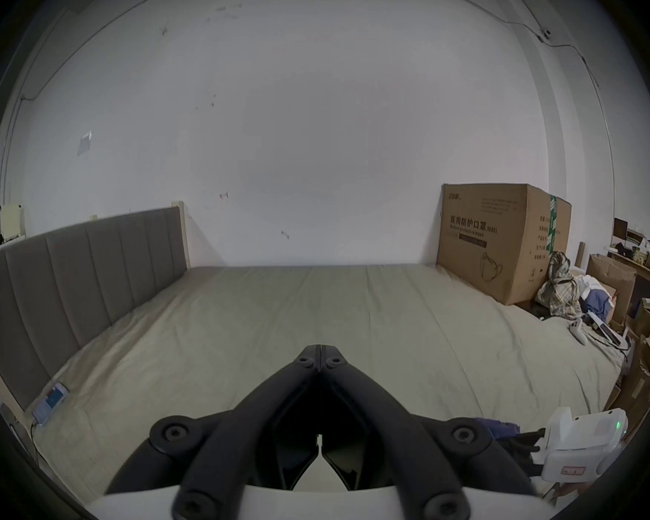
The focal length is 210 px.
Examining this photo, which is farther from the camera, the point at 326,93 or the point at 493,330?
the point at 326,93

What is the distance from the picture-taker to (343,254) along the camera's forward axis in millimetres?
1167

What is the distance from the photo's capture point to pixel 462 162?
41.68 inches

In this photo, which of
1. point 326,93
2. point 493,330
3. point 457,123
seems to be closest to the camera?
point 493,330

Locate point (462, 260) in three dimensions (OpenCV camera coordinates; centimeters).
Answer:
(73.3, 0.8, 96.8)

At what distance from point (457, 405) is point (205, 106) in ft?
5.202

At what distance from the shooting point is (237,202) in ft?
3.395

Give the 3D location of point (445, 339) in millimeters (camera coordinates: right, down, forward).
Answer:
(338, 225, 504)

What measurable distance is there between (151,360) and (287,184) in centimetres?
95.8

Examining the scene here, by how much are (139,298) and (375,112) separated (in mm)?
1441

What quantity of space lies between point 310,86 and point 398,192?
2.537 ft

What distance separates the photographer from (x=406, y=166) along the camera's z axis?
3.454 feet

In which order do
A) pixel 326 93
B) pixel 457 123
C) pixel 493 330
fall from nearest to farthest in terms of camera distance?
pixel 493 330, pixel 326 93, pixel 457 123

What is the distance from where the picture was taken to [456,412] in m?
0.278

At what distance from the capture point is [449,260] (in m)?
1.093

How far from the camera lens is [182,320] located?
55.4 centimetres

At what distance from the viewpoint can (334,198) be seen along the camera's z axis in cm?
107.5

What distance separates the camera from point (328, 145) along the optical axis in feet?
3.258

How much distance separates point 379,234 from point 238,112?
1.046 meters

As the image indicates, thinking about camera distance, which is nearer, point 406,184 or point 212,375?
point 212,375

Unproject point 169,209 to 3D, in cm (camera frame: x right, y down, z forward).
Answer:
(-79.2, -25.6, 86.3)

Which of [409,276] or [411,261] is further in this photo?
[411,261]

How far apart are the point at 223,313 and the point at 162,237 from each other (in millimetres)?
541
